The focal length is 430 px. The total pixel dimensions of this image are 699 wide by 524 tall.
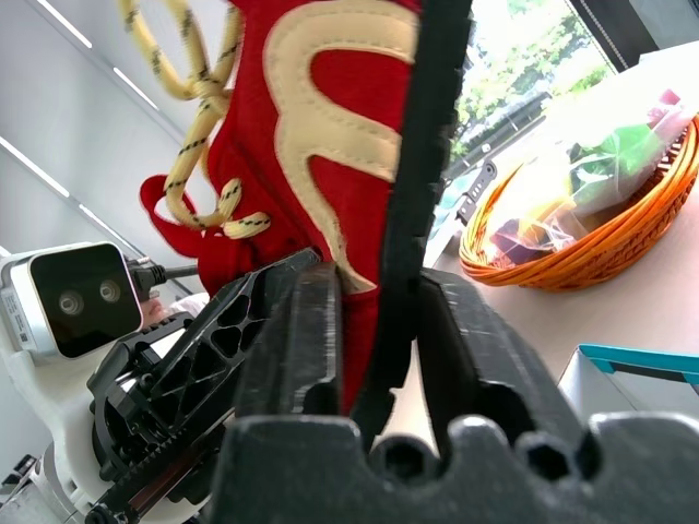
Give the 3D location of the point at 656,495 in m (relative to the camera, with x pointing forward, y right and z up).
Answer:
(0.050, 0.037, -0.027)

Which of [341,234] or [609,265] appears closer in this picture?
[341,234]

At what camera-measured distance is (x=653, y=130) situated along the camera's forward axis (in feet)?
1.15

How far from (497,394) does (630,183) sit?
1.230 ft

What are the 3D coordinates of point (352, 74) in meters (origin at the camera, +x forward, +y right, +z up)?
(0.080, 0.002, 0.035)

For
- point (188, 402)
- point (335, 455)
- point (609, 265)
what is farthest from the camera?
point (609, 265)

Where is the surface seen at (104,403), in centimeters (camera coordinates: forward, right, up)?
(12.9, -7.2, -4.3)

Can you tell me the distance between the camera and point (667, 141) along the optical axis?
34.6 cm

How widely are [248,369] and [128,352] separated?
3.25 inches

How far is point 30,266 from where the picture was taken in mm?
146

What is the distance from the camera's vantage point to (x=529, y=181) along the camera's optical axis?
1.450 ft

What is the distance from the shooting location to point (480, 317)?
7.8 centimetres

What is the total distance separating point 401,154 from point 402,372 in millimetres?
49

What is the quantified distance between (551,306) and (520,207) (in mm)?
103

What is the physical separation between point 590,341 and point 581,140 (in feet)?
0.61

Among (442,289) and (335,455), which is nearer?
(335,455)

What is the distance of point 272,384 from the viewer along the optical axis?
67 millimetres

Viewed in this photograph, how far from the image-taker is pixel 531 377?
2.64 inches

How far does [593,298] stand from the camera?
382 mm

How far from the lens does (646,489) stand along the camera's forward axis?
5.1 cm

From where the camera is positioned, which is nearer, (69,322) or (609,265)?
(69,322)

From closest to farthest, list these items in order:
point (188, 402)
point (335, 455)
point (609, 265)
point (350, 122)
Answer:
point (335, 455) < point (350, 122) < point (188, 402) < point (609, 265)

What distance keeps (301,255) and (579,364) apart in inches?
8.34
